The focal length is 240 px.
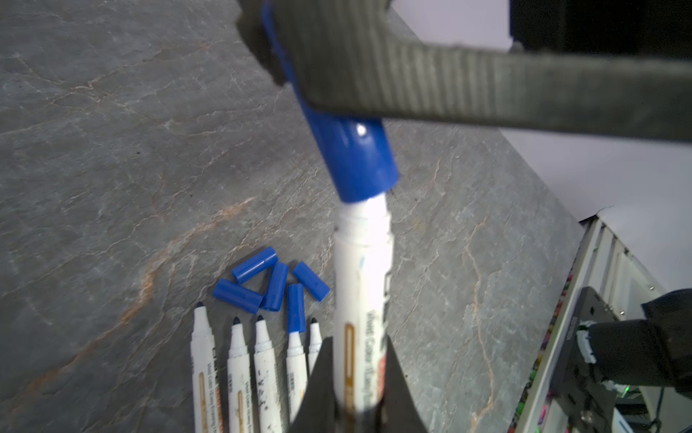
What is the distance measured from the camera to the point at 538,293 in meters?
0.327

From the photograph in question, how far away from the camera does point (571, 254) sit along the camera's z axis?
1.313ft

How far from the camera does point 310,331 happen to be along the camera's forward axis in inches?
7.54

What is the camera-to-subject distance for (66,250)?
0.162 metres

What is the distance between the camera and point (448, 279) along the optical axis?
276mm

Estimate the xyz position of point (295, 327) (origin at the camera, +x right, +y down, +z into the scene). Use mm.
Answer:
(-42, 80, 184)

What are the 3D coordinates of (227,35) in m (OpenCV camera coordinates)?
(-0.157, -0.212, 0.311)

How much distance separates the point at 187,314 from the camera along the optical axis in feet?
0.564

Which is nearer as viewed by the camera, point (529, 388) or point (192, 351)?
point (192, 351)

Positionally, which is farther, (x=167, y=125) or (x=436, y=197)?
(x=436, y=197)

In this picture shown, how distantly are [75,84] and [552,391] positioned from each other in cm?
53.9

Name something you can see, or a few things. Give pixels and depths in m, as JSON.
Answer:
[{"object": "table", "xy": [112, 150], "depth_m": 0.199}]

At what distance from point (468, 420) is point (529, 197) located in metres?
0.358

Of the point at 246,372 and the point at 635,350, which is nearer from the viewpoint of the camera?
the point at 246,372

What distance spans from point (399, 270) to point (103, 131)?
29.0 cm

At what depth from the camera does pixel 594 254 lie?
43.2cm

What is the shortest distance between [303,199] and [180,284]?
0.120m

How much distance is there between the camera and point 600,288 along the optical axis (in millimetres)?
390
